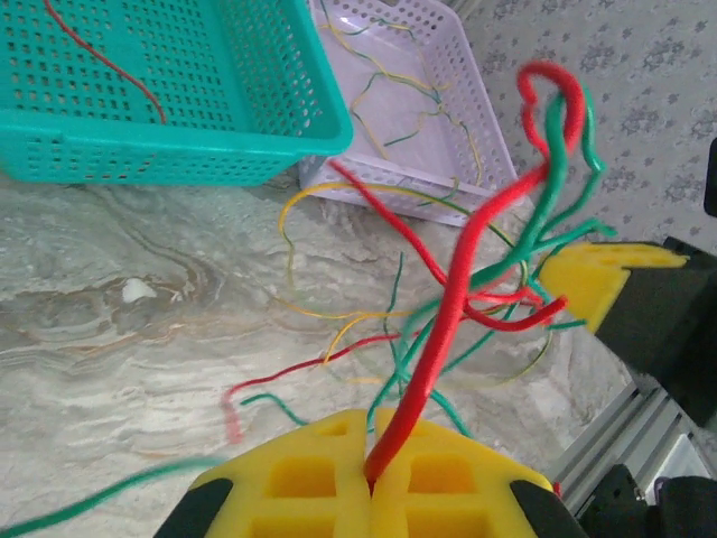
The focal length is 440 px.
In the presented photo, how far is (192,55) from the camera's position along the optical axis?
1.426 feet

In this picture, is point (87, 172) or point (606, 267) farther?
point (87, 172)

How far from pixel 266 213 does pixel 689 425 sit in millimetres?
697

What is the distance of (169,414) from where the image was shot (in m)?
0.291

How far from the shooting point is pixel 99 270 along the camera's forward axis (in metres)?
0.304

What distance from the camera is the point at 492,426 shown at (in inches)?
17.40

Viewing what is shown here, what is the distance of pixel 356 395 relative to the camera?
37.3 centimetres

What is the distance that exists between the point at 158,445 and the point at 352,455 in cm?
25.9

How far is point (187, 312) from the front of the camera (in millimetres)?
326

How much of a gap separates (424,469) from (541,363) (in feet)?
1.664

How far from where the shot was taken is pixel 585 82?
0.668 metres

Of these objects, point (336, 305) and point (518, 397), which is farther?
point (518, 397)

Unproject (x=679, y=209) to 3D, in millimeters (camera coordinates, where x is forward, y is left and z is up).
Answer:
(612, -444, 85)

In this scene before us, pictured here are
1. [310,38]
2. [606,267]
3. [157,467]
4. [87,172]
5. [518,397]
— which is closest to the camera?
[606,267]

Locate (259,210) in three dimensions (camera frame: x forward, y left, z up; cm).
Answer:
(40.0, 9.5, 5.4)

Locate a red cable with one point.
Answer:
[448,325]

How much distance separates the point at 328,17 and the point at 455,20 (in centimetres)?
18.3

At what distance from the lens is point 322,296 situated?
1.304 feet
